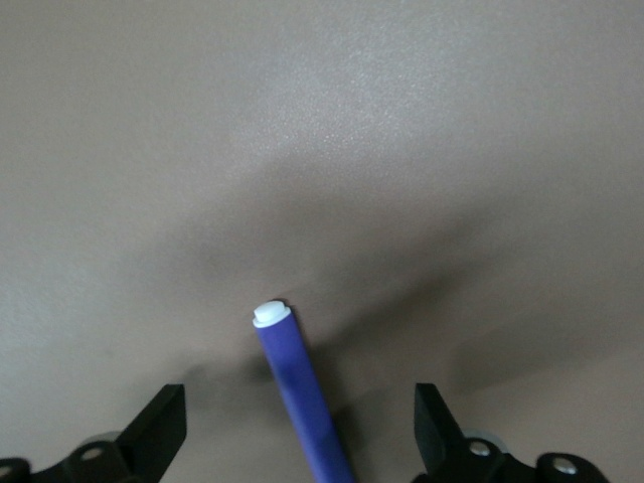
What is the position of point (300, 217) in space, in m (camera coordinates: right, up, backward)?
(-0.009, 0.011, -0.149)

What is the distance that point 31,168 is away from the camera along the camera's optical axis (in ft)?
0.499

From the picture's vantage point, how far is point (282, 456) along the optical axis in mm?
170

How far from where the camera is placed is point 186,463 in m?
0.174

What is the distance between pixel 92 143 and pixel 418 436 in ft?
0.546

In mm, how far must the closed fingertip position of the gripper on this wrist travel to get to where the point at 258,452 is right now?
35

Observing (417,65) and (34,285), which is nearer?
(417,65)

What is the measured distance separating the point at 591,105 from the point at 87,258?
0.199 meters

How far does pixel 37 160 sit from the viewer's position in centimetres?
15.1

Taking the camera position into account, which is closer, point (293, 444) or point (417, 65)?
point (417, 65)

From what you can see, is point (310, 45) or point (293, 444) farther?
point (293, 444)

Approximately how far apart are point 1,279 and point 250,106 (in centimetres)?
12.8

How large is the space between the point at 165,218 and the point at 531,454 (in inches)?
7.03

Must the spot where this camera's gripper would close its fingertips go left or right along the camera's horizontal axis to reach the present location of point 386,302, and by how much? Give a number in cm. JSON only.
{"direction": "right", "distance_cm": 3.5}

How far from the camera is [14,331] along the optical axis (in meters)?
0.167

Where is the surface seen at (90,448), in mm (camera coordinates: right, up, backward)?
(-64, -55, -105)

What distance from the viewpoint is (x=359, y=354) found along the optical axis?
15.9cm

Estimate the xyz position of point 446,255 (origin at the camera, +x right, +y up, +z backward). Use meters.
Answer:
(0.046, -0.003, -0.148)

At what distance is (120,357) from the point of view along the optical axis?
6.53 inches

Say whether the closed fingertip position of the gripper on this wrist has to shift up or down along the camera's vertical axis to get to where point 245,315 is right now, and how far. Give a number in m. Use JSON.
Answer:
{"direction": "up", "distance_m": 0.034}

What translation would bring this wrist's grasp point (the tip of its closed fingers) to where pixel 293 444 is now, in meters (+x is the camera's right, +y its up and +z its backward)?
(-0.003, -0.024, -0.004)

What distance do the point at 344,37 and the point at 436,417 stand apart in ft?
0.429

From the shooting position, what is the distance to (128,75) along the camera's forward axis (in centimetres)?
14.3

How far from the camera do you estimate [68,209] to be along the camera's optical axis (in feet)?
0.507

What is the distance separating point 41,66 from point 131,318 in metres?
0.102
